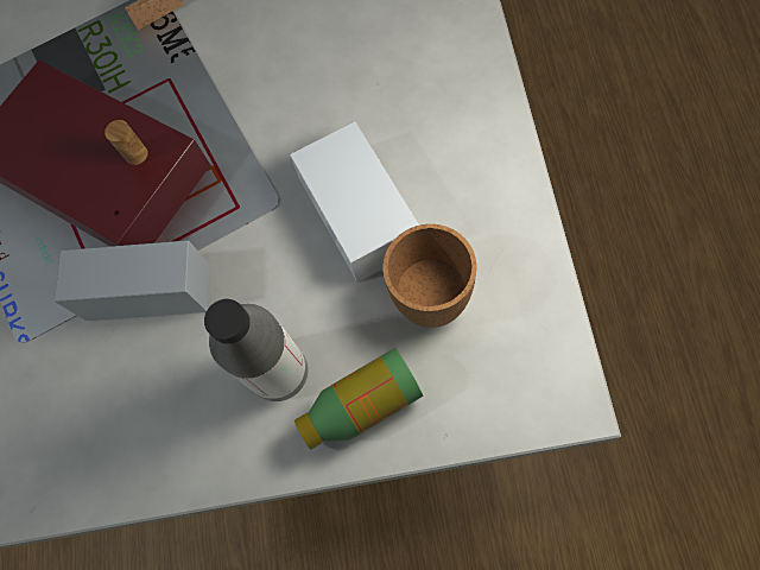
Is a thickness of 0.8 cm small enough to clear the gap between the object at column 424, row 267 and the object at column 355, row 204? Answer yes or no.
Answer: No
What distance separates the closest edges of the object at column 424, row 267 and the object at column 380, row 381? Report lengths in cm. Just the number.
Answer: 3.0
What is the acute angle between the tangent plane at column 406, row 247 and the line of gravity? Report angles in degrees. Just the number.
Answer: 2
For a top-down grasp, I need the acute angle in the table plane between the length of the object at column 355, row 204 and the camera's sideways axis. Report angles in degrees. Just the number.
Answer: 62
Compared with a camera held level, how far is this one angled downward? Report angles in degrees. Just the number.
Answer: 70
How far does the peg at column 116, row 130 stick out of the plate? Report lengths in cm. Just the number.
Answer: 4.4
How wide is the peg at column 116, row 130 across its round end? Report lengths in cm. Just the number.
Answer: 2.3
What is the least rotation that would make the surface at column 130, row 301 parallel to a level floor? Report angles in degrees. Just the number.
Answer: 89
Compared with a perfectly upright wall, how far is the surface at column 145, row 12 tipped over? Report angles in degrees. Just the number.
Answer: 1
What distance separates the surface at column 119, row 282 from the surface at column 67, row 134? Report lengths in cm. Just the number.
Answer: 18.1
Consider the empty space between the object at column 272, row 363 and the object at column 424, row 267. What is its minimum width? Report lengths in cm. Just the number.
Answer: 9.3
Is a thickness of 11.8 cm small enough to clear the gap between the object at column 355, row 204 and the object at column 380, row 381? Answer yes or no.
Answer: No
